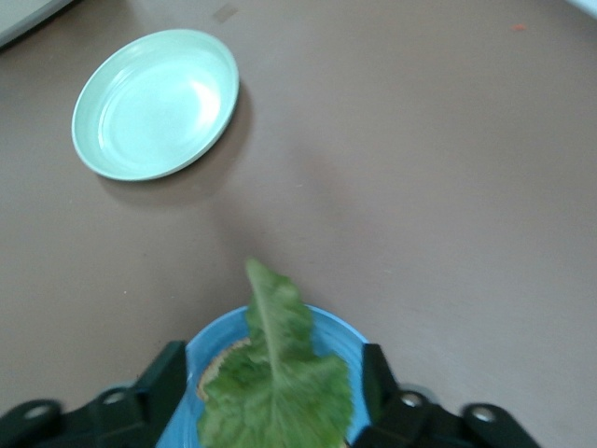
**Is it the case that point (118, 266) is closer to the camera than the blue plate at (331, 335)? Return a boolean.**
False

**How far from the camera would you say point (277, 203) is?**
The depth is 14.0 in.

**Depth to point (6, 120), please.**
It's roughly 18.1 in from the lens.

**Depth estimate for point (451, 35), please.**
15.2 in, roughly.

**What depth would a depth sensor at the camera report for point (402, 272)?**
Roughly 12.3 in from the viewpoint.

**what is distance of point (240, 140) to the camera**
That's 15.3 in.

